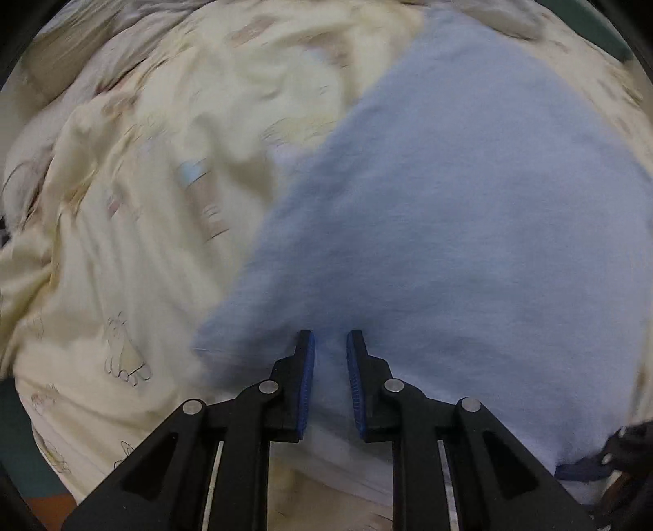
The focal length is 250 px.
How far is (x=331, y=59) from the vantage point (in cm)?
15.2

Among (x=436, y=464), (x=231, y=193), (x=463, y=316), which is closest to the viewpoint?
(x=436, y=464)

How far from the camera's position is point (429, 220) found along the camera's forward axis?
0.113 m

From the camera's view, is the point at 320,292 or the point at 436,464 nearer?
the point at 436,464

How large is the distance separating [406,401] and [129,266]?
17.3cm

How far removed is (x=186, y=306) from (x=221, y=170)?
8.2 cm

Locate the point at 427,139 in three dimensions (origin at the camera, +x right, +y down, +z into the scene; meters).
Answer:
(0.057, -0.074, 0.121)

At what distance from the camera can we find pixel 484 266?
10.6 centimetres

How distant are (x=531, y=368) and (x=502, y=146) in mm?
132

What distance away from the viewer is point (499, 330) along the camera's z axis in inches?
3.91

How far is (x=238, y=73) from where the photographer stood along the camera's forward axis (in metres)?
0.163

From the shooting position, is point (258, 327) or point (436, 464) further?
point (258, 327)

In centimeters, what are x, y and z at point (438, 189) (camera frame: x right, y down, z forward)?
(5.7, -4.2, 11.5)

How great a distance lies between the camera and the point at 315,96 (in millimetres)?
142

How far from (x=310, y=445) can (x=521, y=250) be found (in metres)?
0.146

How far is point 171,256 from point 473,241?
0.540 ft

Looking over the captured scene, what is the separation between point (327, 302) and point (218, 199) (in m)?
0.085

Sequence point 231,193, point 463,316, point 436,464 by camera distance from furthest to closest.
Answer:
point 231,193, point 463,316, point 436,464

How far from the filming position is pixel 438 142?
0.395ft

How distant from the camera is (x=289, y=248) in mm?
116

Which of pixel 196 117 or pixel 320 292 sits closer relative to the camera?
pixel 320 292

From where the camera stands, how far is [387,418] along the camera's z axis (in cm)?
6.9

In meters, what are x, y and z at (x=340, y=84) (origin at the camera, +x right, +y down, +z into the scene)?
(0.010, -0.131, 0.141)
